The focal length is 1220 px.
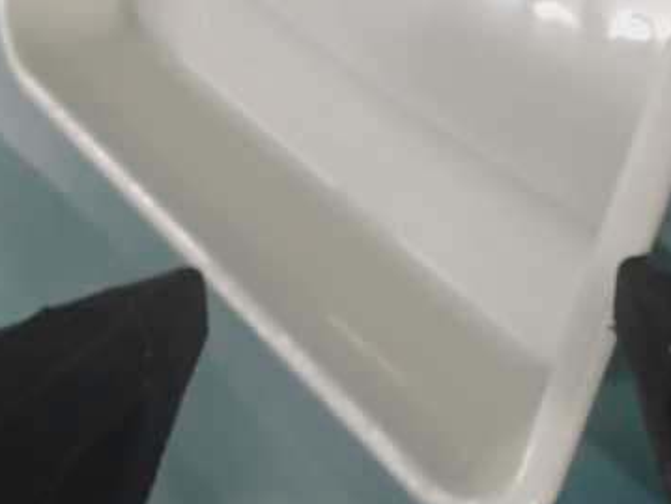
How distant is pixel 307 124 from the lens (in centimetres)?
36.0

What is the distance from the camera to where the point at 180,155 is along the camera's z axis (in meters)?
0.390

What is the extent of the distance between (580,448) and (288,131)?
0.133 metres

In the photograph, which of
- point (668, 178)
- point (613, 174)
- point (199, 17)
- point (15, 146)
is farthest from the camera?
point (15, 146)

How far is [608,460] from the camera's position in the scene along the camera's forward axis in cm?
29.4

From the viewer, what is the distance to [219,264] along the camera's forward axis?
35.0 centimetres

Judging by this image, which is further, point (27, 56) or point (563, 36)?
point (27, 56)

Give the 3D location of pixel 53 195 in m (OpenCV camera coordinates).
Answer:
(-0.130, -0.026, 0.567)

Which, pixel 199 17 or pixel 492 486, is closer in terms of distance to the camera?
pixel 492 486

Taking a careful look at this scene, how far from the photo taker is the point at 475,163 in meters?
0.306

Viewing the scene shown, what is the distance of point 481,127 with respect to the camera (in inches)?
11.85

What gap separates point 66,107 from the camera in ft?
1.349

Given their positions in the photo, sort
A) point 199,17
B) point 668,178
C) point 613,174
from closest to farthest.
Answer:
point 668,178 → point 613,174 → point 199,17

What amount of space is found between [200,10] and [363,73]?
84 mm

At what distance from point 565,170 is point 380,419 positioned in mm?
77

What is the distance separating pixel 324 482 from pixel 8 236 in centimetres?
29.5

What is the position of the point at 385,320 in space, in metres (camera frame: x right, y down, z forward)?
(0.014, 0.019, 0.332)

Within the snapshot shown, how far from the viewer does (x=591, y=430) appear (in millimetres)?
297

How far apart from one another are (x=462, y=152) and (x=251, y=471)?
0.186m

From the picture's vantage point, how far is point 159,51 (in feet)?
1.377

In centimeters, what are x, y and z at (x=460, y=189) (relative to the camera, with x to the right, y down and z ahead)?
(3.2, -1.6, 31.2)

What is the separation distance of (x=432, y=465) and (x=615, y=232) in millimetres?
95
